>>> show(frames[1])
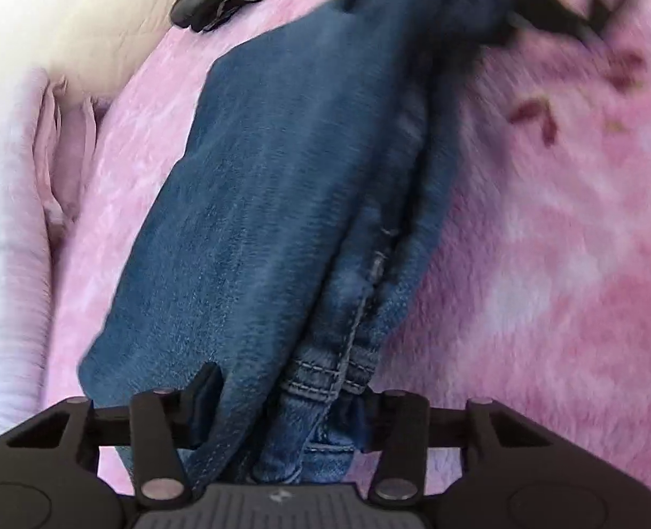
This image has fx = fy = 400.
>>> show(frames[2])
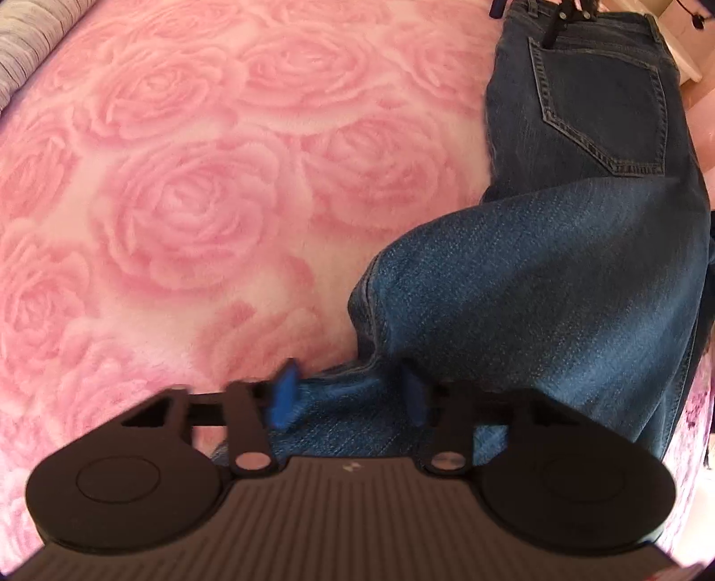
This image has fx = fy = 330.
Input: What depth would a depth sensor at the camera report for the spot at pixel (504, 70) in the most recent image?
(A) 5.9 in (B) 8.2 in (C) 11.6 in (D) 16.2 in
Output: B
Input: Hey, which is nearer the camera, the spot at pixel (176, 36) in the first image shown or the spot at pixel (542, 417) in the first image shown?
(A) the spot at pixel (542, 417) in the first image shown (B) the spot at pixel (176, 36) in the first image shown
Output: A
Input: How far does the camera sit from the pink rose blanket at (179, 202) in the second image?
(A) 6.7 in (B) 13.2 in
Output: A
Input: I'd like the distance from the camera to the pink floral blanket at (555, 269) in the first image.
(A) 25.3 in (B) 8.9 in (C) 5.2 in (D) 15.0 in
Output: C
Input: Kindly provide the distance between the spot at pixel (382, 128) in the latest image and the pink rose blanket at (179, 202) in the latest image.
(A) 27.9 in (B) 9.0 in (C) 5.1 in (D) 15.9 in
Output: C
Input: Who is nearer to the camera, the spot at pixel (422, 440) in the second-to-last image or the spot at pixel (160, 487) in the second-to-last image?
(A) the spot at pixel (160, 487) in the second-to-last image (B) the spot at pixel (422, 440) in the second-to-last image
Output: A
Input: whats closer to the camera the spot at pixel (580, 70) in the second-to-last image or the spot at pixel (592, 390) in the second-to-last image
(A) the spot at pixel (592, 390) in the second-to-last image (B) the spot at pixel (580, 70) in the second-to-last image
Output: A
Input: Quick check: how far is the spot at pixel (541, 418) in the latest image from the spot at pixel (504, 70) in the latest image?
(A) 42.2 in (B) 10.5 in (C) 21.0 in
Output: B
